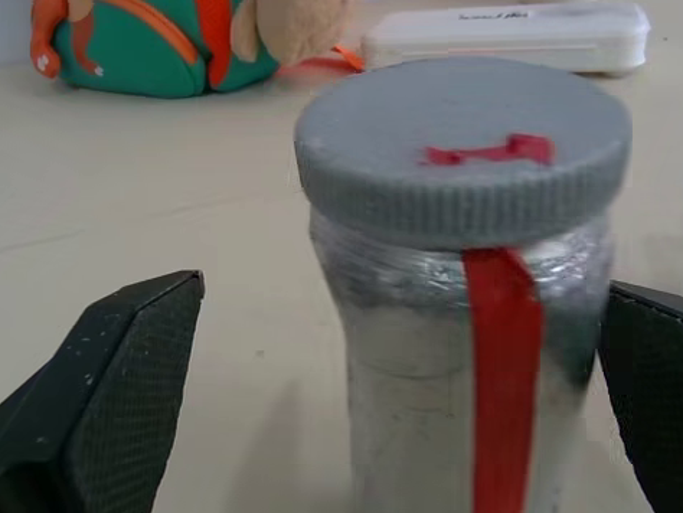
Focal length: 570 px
Q1. Please report the distance between the lens and the spot at pixel x=543, y=239. Use mm.
A1. About 72mm from the camera.

Q2. Which is nearer in depth, the spot at pixel x=412, y=209 or the spot at pixel x=297, y=56?
A2. It looks like the spot at pixel x=412, y=209 is nearer.

Q3. Tell me the distance from the viewpoint to the spot at pixel x=121, y=434. Use mm.
A3. Maybe 68mm.

Q4. What's the camera depth reading for the spot at pixel x=567, y=100 in mm?
A4. About 82mm.

Q5. The spot at pixel x=297, y=56 from the spot at pixel x=121, y=434, distance in mm?
A5. Approximately 353mm.

Q6. how about the spot at pixel x=615, y=144, is it farther than 50mm from the camera
True or false?
A6. True

Q7. Are the camera and the spot at pixel x=30, y=466 separated by more than 44mm? True or false?
A7. True

